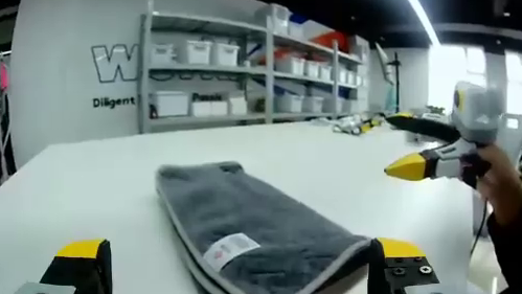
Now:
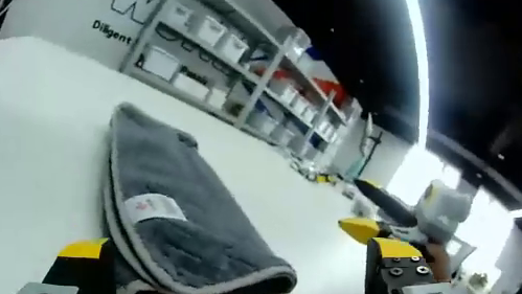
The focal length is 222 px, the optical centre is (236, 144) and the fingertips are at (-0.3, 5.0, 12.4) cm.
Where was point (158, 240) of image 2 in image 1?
[244, 275]
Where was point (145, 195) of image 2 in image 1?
[217, 242]
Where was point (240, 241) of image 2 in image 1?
[311, 239]
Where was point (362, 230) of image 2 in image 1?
[409, 169]
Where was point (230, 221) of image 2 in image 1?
[299, 223]
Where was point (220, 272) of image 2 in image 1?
[304, 275]
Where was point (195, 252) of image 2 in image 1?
[277, 269]
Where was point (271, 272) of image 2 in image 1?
[348, 254]
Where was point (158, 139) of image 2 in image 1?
[205, 183]
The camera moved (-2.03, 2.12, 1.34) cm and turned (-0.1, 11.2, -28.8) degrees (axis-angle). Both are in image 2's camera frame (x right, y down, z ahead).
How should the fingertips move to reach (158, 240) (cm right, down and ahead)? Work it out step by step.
Same point in image 1: (244, 275)
Lens distortion: large, but it mostly cancels out here
With the camera's turn undone = (244, 275) rotated by (0.1, -11.2, 28.8) degrees = (135, 256)
Shift in x = 135 - 158 = -23 px
Pixels from centre = 135 - 236 = -101 px
Depth = (focal length * move right - pixels from centre * move ahead) / shift = (222 * (-2.03) - (-101) * 1.34) / (-23) = (-450.66 - (-135.34)) / (-23) = -315.32 / (-23) = 13.7 cm
Right of the camera ≈ -5.5 cm
Down from the camera ≈ 6.7 cm
From the fingertips = (right, down, depth) - fingertips = (-5.5, 6.7, 13.7) - (-0.3, 5.0, 12.4) = (-5.2, 1.7, 1.3) cm
If I closed now, would that point be between the fingertips? no
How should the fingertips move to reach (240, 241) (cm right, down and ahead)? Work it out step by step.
Same point in image 1: (311, 239)
Lens distortion: too large to triangulate
Depth ≈ 20.9 cm
Right of the camera ≈ 0.3 cm
Down from the camera ≈ 9.8 cm
From the fingertips = (right, down, depth) - fingertips = (0.3, 9.8, 20.9) - (-0.3, 5.0, 12.4) = (0.6, 4.8, 8.5) cm
If I closed now, would that point be between the fingertips? no
